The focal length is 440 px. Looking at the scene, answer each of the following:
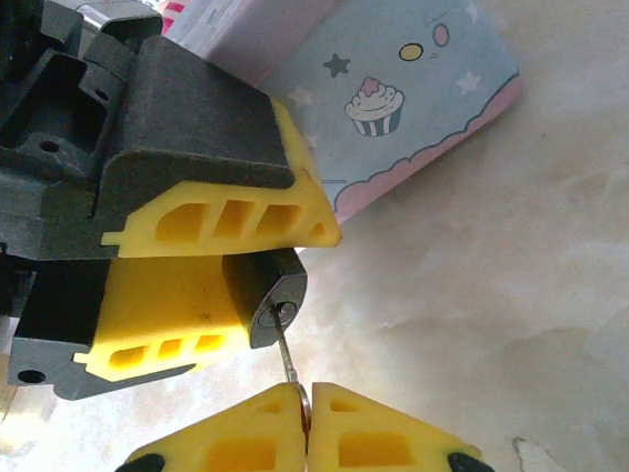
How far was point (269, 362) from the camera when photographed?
0.171m

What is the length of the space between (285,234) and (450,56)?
6.9 cm

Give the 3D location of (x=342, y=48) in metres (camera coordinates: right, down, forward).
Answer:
(0.007, -0.050, 0.116)

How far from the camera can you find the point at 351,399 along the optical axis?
0.267 feet

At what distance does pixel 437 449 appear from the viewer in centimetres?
6.5

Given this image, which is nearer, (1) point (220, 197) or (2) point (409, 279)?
(1) point (220, 197)

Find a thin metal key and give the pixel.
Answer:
[287,354]

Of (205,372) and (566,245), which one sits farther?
(205,372)

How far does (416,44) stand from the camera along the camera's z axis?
0.392 feet

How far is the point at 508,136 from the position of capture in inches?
5.43

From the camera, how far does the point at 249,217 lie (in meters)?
0.095

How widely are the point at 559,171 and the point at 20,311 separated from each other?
146 millimetres

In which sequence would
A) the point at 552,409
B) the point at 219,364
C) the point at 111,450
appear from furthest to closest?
the point at 111,450
the point at 219,364
the point at 552,409

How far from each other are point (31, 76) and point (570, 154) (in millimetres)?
129

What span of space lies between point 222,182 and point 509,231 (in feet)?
0.271

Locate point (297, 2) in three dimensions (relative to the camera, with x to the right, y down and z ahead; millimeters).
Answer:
(-4, -57, 106)

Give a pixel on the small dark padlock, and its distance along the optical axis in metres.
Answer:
(268, 292), 0.108 metres

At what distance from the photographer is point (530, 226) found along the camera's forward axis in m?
0.119

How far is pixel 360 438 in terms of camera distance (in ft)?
0.233

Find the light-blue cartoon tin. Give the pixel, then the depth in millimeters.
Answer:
(388, 83), 125 millimeters
